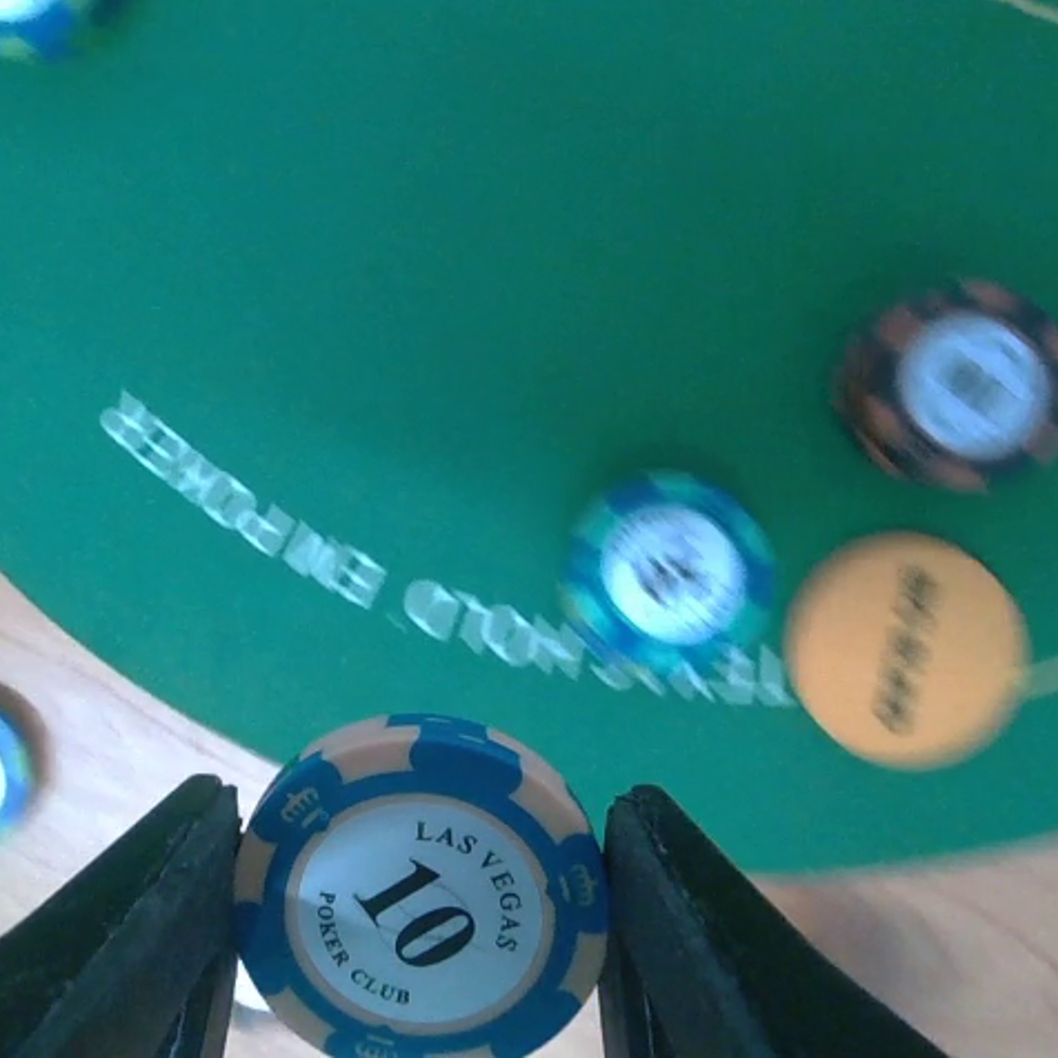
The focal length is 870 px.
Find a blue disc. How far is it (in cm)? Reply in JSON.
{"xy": [421, 874], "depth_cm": 8.9}
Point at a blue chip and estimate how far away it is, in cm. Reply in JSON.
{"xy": [667, 581], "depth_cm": 18.0}
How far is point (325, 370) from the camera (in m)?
0.196
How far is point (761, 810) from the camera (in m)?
0.196
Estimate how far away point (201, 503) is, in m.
0.199
